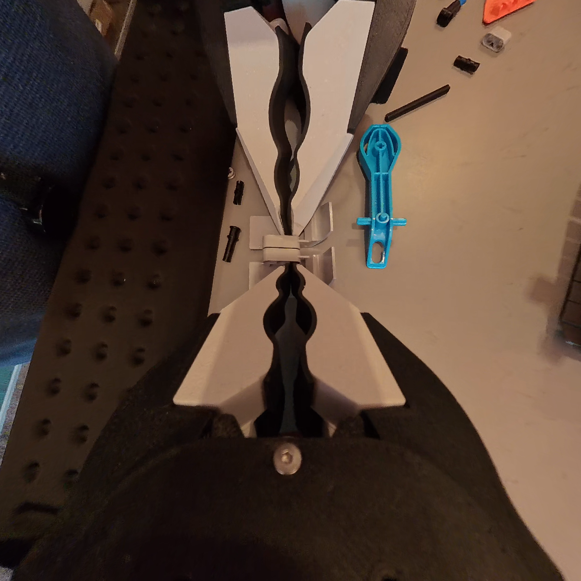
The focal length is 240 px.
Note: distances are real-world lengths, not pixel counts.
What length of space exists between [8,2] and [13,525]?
0.835 feet

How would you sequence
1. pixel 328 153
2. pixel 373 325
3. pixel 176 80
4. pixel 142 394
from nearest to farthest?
1. pixel 142 394
2. pixel 373 325
3. pixel 328 153
4. pixel 176 80

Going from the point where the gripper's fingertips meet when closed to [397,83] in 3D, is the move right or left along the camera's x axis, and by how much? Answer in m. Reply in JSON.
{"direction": "right", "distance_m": 0.077}

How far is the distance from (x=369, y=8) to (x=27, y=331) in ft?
0.81

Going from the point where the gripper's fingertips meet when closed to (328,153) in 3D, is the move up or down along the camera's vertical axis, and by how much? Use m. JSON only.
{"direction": "up", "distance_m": 0.051}

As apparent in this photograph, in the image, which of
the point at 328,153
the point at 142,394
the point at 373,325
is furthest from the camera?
the point at 328,153

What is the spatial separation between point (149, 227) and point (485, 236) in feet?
0.68

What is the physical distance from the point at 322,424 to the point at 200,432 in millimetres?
96

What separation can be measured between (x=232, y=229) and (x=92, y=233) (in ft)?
0.29

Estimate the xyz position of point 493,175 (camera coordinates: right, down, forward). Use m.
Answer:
(0.128, -0.073, 0.154)

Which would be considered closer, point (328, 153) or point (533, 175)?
point (328, 153)

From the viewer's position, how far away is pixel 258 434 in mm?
138

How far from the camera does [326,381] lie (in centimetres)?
6.9

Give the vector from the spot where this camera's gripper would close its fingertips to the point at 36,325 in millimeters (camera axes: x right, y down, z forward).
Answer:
(-167, 38, 7)

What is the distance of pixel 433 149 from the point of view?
0.534ft

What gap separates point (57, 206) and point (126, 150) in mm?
57

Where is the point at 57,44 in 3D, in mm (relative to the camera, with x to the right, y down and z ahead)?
(-131, -138, 137)

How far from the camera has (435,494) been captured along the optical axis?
0.147 feet

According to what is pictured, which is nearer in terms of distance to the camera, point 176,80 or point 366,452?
point 366,452

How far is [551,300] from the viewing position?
0.443 feet

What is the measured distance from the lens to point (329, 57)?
0.326 ft

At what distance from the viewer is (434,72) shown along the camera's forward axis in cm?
17.5

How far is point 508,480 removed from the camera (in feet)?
0.40

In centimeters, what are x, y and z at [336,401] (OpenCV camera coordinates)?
(1.3, 3.1, 6.7)

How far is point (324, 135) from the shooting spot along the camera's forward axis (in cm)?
11.4

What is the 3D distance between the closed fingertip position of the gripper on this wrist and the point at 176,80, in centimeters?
16.0

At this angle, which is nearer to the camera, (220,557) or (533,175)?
(220,557)
